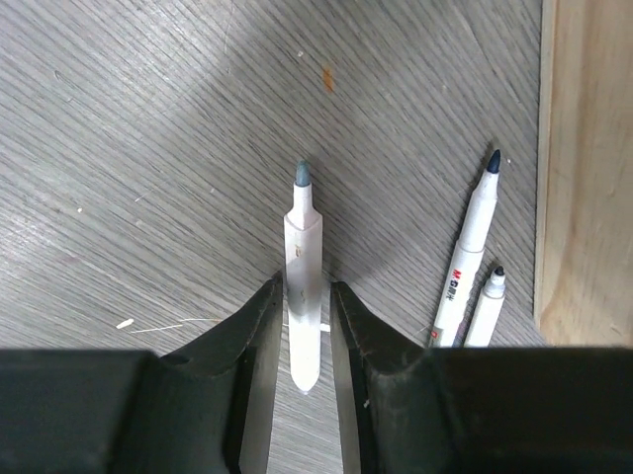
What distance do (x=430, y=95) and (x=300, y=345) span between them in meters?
0.10

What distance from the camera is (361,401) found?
6.4cm

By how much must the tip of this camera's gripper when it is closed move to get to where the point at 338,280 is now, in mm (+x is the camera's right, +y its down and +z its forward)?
(13, -2, 2)

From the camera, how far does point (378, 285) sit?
0.15m

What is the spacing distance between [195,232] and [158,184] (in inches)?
0.82

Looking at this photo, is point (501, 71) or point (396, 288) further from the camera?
point (396, 288)

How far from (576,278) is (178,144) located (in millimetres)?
132

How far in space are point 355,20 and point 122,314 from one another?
0.13 metres

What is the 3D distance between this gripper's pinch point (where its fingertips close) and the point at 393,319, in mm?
45

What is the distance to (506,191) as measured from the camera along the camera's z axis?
0.13 meters

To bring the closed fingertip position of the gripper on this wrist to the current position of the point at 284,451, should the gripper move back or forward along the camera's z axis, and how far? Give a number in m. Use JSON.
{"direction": "forward", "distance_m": 0.082}

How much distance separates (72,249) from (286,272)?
0.07m

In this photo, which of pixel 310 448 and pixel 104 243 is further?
pixel 310 448

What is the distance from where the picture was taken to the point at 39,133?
0.357 feet

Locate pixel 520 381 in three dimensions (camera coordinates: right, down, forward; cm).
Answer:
(1.8, 1.2, 3.3)

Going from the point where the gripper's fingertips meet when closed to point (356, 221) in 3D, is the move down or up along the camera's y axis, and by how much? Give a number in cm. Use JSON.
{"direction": "up", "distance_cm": 2.5}

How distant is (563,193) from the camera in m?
0.12

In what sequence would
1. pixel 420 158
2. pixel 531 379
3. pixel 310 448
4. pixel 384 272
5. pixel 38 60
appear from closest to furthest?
pixel 531 379, pixel 38 60, pixel 420 158, pixel 384 272, pixel 310 448

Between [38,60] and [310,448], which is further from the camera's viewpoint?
[310,448]

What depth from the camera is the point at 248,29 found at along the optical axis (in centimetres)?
9.8

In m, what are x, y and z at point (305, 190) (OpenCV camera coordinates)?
(-0.002, -0.016, 0.121)

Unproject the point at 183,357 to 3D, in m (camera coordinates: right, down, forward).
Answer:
(-0.025, 0.023, 0.075)

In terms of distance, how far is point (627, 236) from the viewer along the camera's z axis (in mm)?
94

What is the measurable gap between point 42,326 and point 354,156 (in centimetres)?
13.9

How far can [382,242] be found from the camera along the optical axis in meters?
0.14

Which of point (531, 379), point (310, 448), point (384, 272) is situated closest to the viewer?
point (531, 379)

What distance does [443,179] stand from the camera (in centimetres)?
12.8
